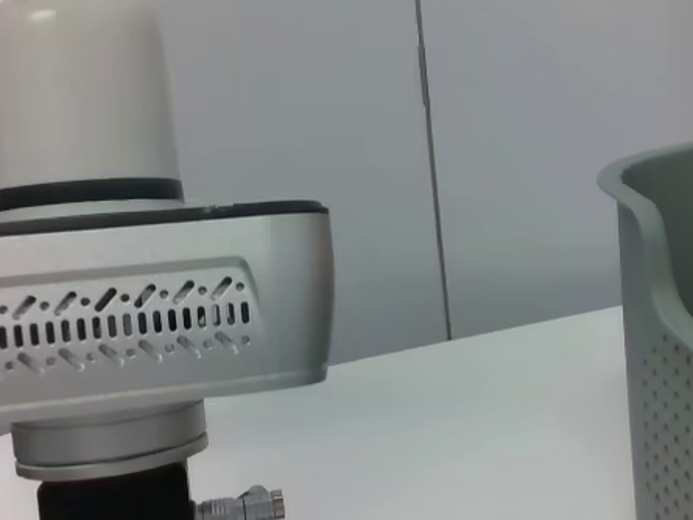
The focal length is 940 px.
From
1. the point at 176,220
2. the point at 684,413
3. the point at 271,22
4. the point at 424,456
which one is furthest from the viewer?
the point at 271,22

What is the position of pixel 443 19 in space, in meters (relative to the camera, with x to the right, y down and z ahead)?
(0.072, -0.178, 0.703)

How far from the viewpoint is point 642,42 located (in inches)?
28.22

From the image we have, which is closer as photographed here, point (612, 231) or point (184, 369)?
point (184, 369)

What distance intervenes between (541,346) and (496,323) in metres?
0.118

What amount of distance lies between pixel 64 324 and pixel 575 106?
56.8 cm

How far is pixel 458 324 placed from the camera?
0.793 meters

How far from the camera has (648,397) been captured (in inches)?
15.43

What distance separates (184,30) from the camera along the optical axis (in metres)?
0.693

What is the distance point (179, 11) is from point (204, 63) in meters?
0.039

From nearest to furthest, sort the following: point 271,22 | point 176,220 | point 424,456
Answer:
1. point 176,220
2. point 424,456
3. point 271,22

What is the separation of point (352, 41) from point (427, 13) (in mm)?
59

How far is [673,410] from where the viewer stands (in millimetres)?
368

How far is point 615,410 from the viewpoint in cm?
58.4

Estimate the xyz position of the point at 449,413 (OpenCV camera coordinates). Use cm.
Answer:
(6.7, 10.0, 60.9)

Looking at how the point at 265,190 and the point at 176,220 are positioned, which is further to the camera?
the point at 265,190

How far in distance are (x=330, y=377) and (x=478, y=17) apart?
28.8cm

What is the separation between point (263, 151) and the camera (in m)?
0.731

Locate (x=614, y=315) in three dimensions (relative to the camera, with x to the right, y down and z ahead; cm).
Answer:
(20.2, 4.2, 70.9)

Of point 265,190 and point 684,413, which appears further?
point 265,190

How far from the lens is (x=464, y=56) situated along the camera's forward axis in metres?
0.714

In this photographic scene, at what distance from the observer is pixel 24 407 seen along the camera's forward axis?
242 millimetres

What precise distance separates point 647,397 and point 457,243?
1.258ft
